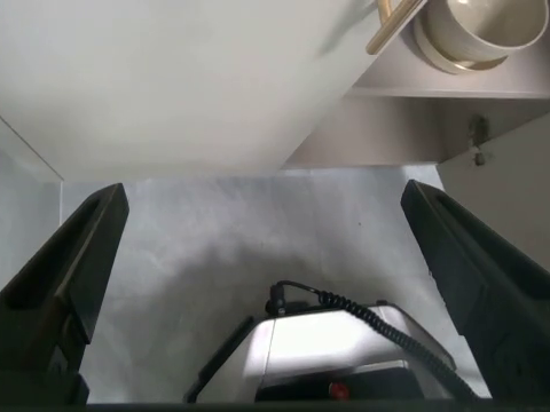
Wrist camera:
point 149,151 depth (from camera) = 21.5 in
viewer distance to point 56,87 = 13.5 in
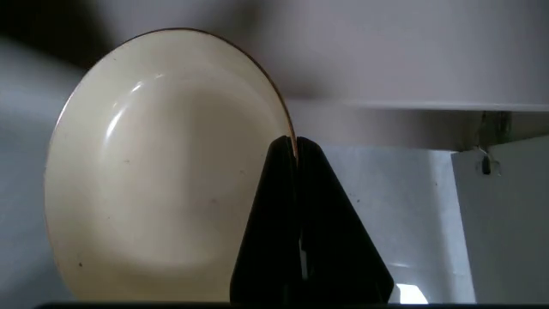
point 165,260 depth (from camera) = 6.4 in
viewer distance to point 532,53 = 8.2 in
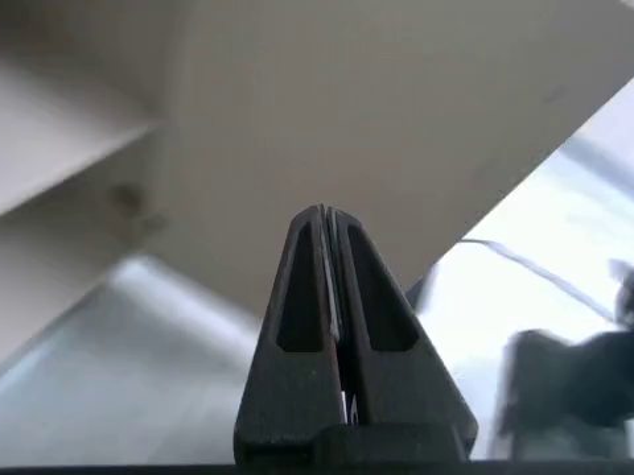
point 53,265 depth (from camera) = 26.1 in
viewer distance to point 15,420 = 24.5 in
